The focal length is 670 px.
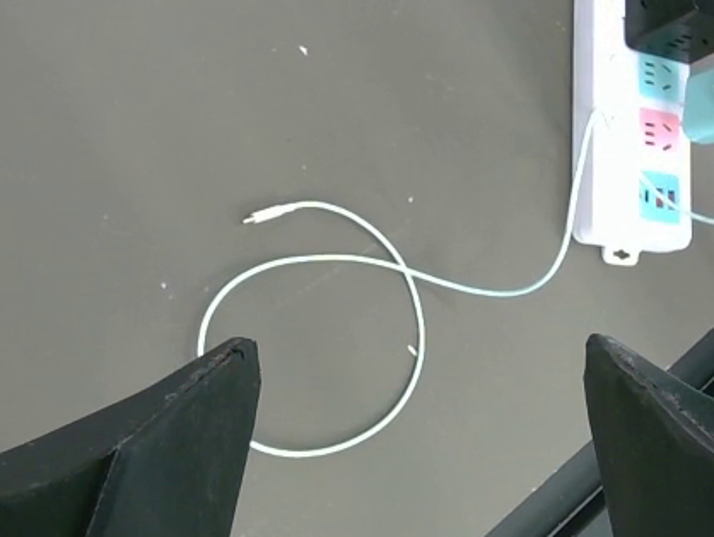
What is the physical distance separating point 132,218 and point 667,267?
348 mm

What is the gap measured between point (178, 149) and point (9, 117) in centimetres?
8.0

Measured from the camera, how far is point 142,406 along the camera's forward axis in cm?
10.5

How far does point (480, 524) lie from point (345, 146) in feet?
0.781

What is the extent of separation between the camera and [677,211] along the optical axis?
0.420 meters

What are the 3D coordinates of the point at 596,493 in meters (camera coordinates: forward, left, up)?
(0.425, -0.157, -0.147)

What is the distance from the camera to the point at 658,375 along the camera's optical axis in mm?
112

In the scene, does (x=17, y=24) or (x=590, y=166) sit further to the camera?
(x=590, y=166)

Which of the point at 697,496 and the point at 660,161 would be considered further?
the point at 660,161

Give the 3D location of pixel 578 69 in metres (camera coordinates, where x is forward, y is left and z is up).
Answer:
(0.432, -0.147, 0.133)

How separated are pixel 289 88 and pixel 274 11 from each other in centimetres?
4.6

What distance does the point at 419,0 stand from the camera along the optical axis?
16.36 inches

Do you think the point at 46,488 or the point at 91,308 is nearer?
the point at 46,488

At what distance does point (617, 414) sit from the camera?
11.7cm

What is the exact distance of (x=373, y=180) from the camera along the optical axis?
1.296ft

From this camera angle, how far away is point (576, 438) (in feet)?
1.371

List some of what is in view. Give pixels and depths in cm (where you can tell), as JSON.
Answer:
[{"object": "strip", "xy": [605, 45], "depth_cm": 41.9}, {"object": "cable", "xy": [518, 293]}]

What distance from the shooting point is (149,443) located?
0.309 feet
